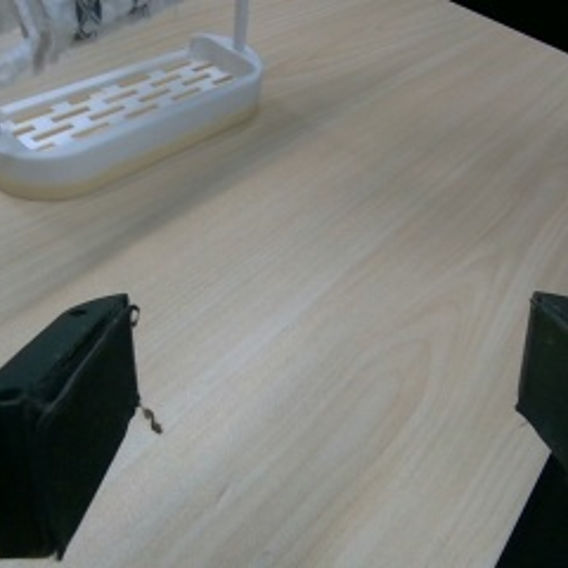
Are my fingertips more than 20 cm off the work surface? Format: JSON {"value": false}
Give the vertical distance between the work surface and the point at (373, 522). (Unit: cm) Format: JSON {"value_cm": 0.0}
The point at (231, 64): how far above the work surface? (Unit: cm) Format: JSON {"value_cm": 1.8}
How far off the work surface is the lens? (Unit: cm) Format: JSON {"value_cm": 17.3}
